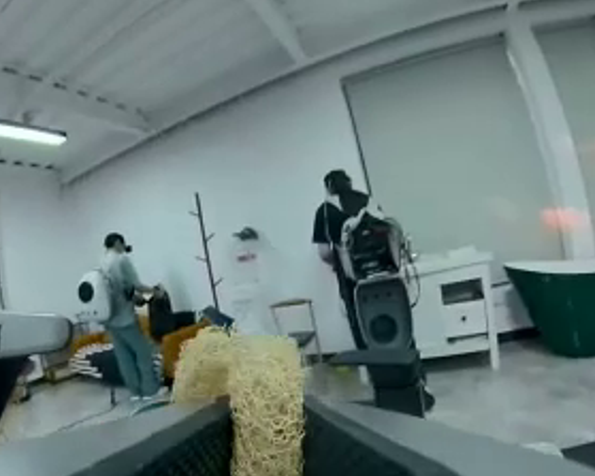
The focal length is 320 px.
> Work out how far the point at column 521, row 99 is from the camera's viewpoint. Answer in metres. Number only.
2.419
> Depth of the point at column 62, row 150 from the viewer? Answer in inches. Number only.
134.6
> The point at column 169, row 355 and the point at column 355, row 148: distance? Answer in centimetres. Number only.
248.5
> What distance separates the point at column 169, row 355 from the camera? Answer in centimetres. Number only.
264.4
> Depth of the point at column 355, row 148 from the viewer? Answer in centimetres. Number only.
282.1
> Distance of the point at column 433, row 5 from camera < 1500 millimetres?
No.
